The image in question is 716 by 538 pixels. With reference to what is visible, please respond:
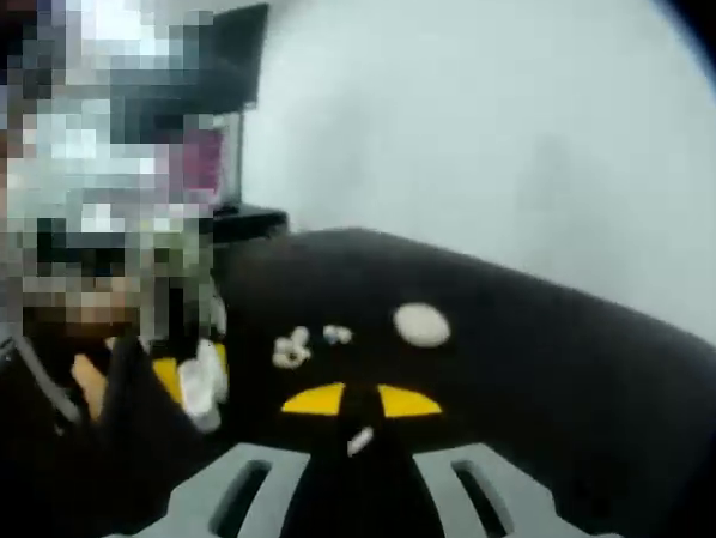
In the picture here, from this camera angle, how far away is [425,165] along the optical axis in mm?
616

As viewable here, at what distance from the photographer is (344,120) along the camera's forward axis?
81.3 centimetres

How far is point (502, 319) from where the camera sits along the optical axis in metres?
0.284

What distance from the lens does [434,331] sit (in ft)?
0.758

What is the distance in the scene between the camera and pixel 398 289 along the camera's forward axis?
378 mm

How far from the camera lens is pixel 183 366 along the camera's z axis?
0.493 feet

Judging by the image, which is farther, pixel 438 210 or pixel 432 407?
pixel 438 210

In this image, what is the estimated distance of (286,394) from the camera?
0.577 feet

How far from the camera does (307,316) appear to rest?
0.295 metres

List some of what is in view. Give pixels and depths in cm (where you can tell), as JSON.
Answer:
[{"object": "held case", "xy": [200, 385], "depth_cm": 13.6}, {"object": "shut oval white case", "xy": [422, 325], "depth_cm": 23.9}, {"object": "white earphone", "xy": [359, 441]}]

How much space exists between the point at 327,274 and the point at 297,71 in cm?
117.5

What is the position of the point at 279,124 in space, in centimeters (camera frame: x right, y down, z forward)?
(-44.5, -81.8, 121.9)

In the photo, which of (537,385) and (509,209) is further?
(509,209)

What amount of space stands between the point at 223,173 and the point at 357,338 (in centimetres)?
64.4

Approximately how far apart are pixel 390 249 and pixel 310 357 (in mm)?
409

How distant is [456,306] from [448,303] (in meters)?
0.013

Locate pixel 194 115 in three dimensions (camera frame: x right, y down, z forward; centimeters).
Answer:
(-47.6, -44.5, 52.2)
